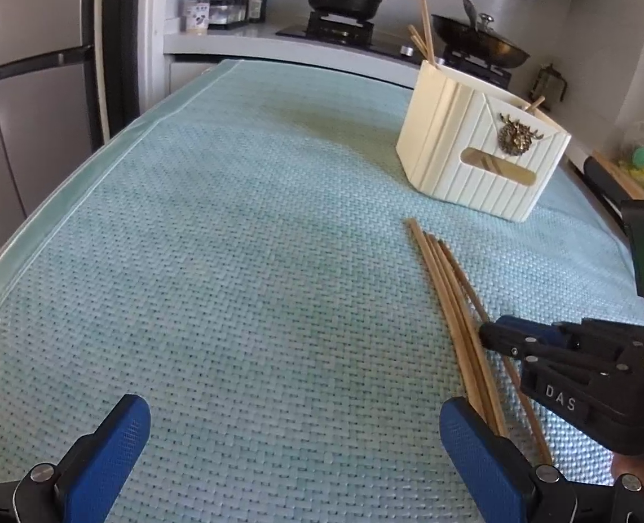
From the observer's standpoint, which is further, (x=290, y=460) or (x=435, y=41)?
(x=435, y=41)

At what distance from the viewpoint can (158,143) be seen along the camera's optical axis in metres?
0.33

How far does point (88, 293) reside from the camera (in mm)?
180

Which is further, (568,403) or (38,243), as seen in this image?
(38,243)

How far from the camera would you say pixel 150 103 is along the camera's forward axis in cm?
69.7

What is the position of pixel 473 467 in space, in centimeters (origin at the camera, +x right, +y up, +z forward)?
(4.5, -5.6, 7.9)

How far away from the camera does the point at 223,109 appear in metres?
0.42

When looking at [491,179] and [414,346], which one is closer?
[414,346]

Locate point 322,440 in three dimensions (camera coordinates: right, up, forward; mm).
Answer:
(1, -84, 148)

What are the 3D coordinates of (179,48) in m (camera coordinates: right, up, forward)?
(-0.315, 0.511, 0.655)

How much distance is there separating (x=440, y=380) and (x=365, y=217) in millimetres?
153

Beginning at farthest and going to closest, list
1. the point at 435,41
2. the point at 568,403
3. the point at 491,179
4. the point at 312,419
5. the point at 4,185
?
1. the point at 435,41
2. the point at 4,185
3. the point at 491,179
4. the point at 312,419
5. the point at 568,403

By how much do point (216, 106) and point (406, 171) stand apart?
27.0 centimetres

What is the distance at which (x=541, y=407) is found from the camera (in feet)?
0.60

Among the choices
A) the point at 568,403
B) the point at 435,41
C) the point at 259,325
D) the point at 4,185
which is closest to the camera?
the point at 568,403

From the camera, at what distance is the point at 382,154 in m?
0.40

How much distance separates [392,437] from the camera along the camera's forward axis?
156mm

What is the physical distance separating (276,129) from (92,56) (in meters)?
0.62

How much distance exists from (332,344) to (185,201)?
0.17 metres

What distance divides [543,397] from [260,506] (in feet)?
0.45

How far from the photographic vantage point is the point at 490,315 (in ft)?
0.78

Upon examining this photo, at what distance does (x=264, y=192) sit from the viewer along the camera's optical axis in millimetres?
291

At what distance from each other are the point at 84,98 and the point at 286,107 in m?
0.61
